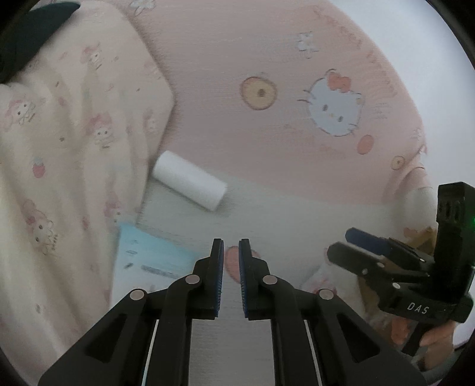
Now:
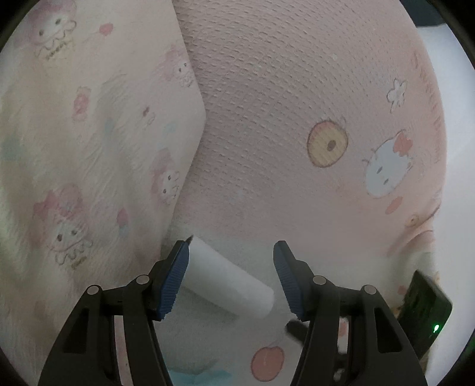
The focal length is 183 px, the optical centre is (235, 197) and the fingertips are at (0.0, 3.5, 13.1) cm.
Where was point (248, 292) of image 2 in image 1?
[204, 183]
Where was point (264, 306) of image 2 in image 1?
[217, 196]
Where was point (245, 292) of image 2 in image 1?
[201, 183]
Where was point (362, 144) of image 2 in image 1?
[292, 87]
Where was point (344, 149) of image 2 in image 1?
[274, 93]
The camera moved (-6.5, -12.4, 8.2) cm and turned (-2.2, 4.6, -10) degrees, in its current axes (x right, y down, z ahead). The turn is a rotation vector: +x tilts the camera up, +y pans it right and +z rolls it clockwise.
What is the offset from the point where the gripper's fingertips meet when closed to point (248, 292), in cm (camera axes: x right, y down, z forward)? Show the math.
Same point in image 1: (204, 183)
Lens distortion: too large to triangulate
Depth ~ 14.9 cm
Right of the camera ~ 1.2 cm
Down from the camera ~ 8.5 cm
From the fingertips = (right, down, depth) - fingertips = (1.2, 8.5, 14.9) - (0.0, 3.5, 13.1) = (1.2, 5.0, 1.8) cm
Between the fingers? no
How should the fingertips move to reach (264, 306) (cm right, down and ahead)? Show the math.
Same point in image 1: (217, 196)
Lens distortion: too large to triangulate
Depth ~ 15.0 cm
Right of the camera ~ 2.8 cm
Down from the camera ~ 10.4 cm
From the fingertips = (right, down, depth) - fingertips = (2.8, 10.4, 15.0) - (0.0, 3.5, 13.1) = (2.8, 6.9, 1.9) cm
Between the fingers? no
